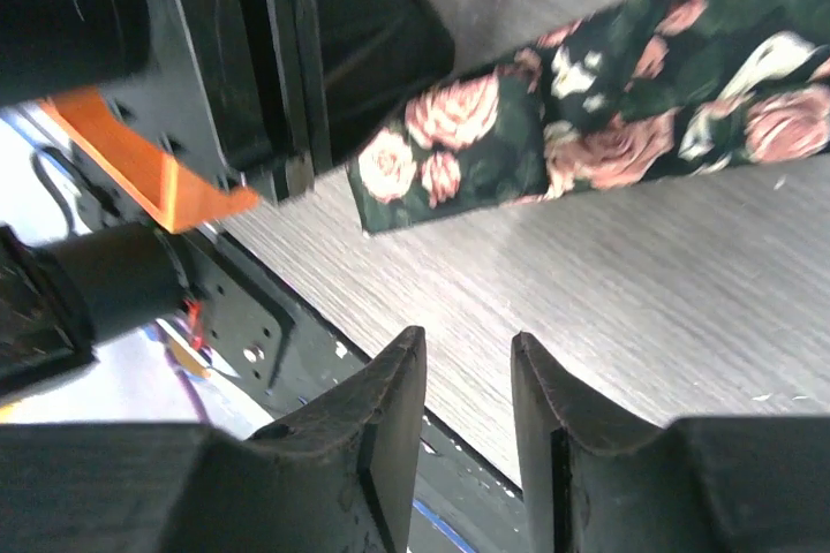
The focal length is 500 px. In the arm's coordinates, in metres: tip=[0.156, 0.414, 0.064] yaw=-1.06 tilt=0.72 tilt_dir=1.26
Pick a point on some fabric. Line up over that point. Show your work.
Fabric: pixel (674, 86)
Going straight down, the gripper lands at: (539, 286)
Offset right in the picture ~ 0.043 m
Offset up in the picture ~ 0.071 m
Picture right, in the arm's axes = (cos(yaw), sin(yaw)) = (cos(-1.06), sin(-1.06)) = (0.489, -0.872)
Picture up, in the arm's axes = (-sin(yaw), cos(yaw)) = (0.872, 0.489)
Move = offset right * picture right + offset up * picture up = 0.043 * (0.489, -0.872) + 0.071 * (0.872, 0.489) = (0.083, -0.003) m
Target = tip + move = (0.156, 0.414) + (0.083, -0.003) = (0.239, 0.411) m
Length of the move = sqrt(0.083**2 + (-0.003)**2) = 0.083 m
Lined up before moving (within 0.02 m)? 0.083 >= 0.02, so no
